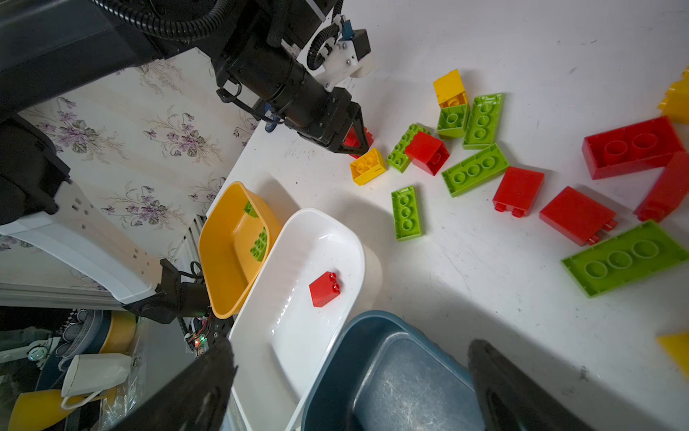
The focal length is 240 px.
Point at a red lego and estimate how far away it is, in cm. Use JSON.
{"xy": [575, 214], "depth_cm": 20.6}
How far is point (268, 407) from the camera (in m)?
0.310
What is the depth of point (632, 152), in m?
0.196
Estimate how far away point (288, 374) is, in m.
0.348
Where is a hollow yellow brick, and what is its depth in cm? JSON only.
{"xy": [367, 166], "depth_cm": 36.1}
